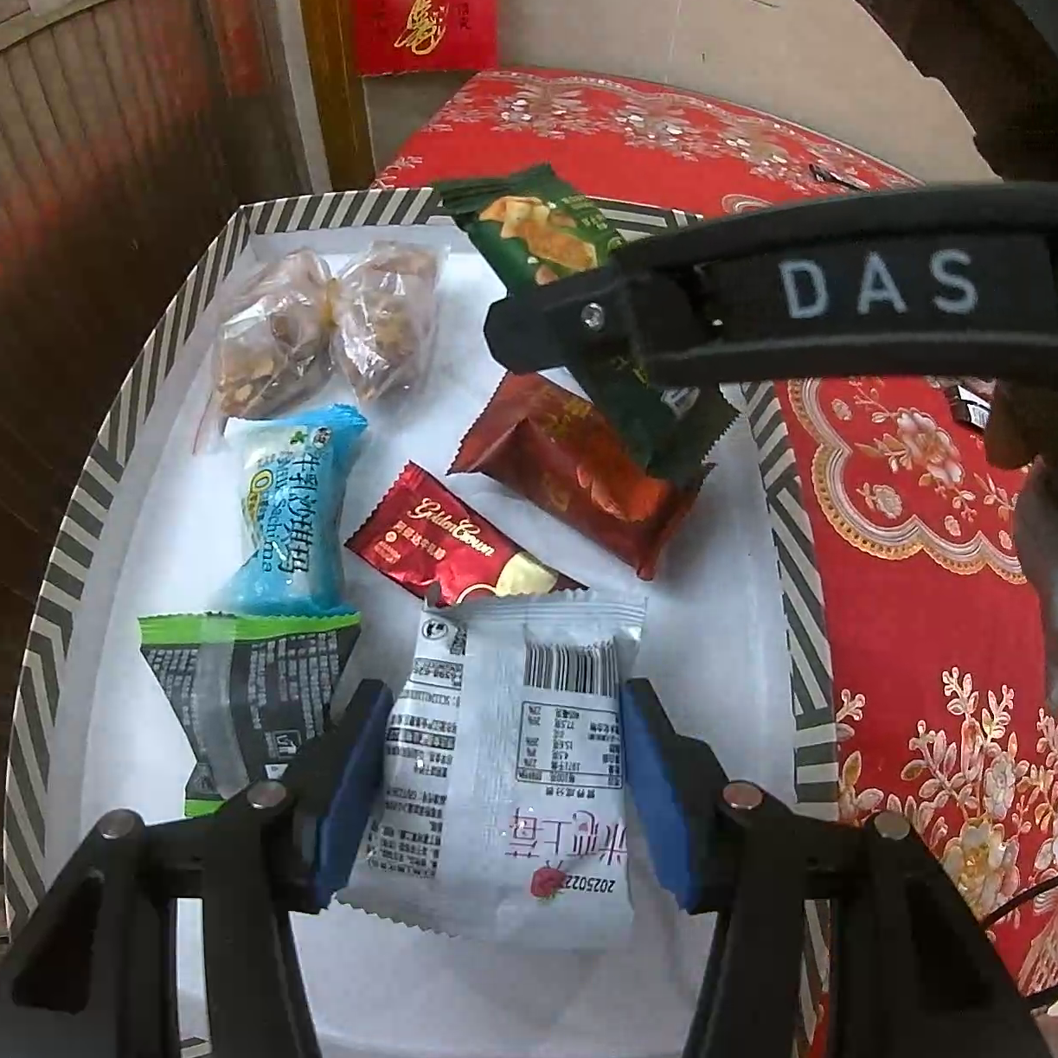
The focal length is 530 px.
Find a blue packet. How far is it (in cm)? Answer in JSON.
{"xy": [300, 456], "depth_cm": 14.6}
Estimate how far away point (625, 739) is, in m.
0.105
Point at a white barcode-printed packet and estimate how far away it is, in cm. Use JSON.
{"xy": [497, 827], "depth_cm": 9.4}
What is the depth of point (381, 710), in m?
0.103
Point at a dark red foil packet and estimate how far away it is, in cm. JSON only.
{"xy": [541, 440], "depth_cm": 14.6}
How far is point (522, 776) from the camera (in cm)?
9.9
